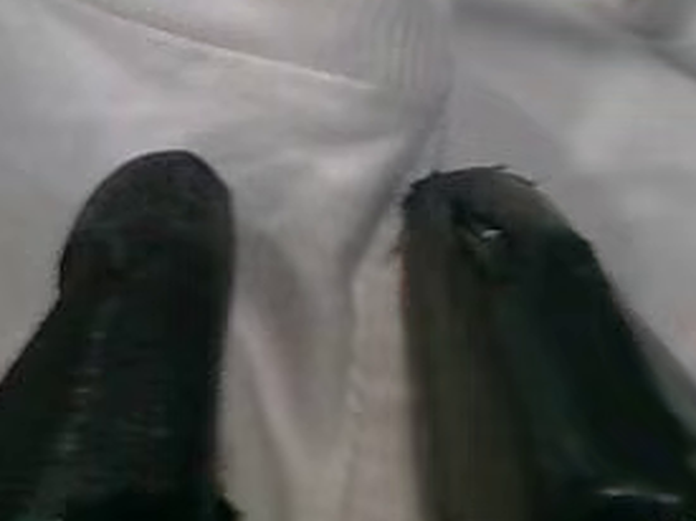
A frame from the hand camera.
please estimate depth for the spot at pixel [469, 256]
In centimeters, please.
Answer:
8.4 centimeters
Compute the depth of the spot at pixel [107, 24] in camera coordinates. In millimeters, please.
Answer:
123 millimeters
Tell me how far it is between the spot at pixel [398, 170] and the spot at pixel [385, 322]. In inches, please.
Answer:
0.8 inches
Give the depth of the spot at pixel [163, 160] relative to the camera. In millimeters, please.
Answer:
93 millimeters
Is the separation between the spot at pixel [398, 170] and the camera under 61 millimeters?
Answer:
No
